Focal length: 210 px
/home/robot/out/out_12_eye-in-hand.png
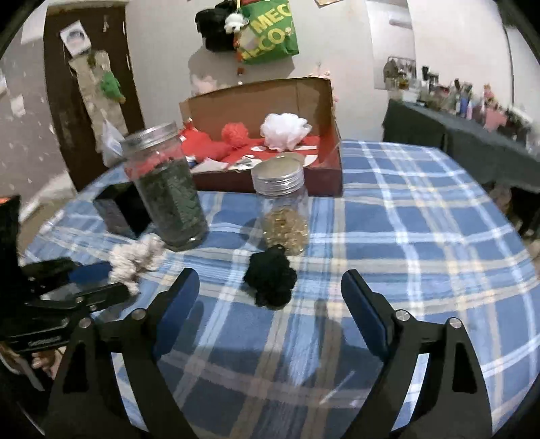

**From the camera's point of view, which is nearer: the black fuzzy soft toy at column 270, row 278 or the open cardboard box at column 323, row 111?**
the black fuzzy soft toy

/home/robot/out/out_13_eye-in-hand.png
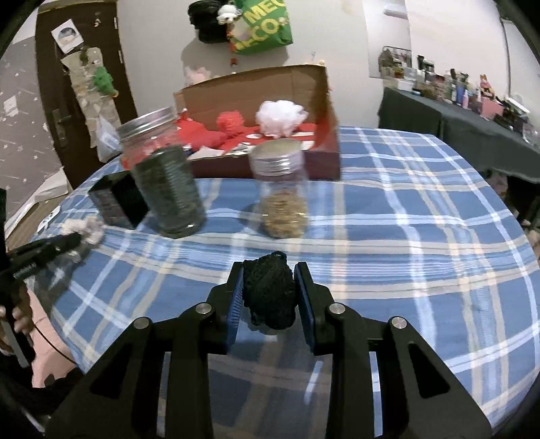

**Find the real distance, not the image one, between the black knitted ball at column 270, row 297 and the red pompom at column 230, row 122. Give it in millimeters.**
about 379 millimetres

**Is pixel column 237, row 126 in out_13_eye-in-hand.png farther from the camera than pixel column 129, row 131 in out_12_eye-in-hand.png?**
no

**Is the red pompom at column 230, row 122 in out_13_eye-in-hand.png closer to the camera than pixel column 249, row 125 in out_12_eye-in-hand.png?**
yes

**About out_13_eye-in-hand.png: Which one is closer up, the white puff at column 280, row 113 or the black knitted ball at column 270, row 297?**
the black knitted ball

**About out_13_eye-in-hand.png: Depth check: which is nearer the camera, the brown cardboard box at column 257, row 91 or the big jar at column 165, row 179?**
the big jar

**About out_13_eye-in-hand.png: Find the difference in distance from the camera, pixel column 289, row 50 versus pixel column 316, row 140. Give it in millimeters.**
about 588 millimetres

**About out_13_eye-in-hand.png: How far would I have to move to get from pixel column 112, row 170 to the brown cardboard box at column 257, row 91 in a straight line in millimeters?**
about 438 millimetres

